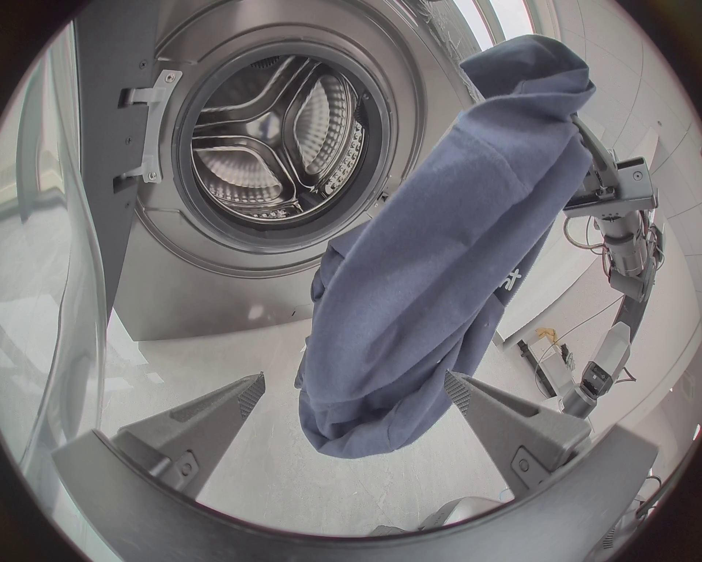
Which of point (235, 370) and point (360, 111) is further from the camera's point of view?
point (235, 370)

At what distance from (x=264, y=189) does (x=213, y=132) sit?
21.1 centimetres

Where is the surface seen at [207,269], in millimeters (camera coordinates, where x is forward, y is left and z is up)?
(272, 242, 19)

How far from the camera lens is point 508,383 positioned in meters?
1.12

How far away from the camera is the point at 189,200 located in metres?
0.19

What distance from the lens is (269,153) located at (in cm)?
42.0

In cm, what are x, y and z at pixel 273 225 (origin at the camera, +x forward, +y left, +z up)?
(35.6, 15.6, 11.1)

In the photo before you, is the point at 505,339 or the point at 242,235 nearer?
the point at 242,235

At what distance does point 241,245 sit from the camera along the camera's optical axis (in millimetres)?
288

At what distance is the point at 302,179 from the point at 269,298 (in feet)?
1.22

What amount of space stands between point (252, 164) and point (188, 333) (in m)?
0.46

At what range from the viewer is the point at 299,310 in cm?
54.3

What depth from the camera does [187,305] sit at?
0.30 metres

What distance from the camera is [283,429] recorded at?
1.201 ft

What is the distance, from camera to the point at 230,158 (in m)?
0.38

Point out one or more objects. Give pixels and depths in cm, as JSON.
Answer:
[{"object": "drum", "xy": [271, 138], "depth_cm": 39.1}]

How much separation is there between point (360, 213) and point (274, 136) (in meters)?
0.31

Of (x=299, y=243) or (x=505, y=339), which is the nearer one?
(x=299, y=243)
